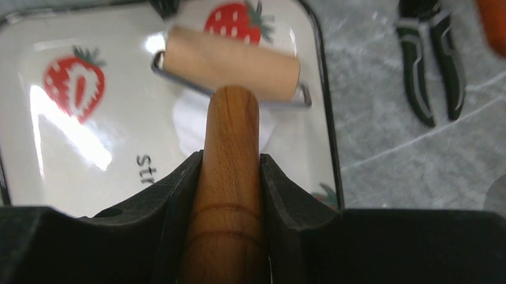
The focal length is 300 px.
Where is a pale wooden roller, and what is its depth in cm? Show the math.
Position in the image: (214, 60)
Edge pixels: (165, 51), (297, 81)
Apparent span = √((297 - 165)² + (81 - 51)²) = 135 px
True span ≈ 9.4 cm
Distance = focal length × true span / apparent span = 300 × 9.4 / 135 = 20.9 cm
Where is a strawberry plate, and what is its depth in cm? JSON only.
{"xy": [77, 100], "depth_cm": 23.6}
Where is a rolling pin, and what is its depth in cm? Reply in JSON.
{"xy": [224, 257], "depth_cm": 9.1}
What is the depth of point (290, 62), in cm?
20.8
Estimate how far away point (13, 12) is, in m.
0.228
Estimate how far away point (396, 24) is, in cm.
27.0
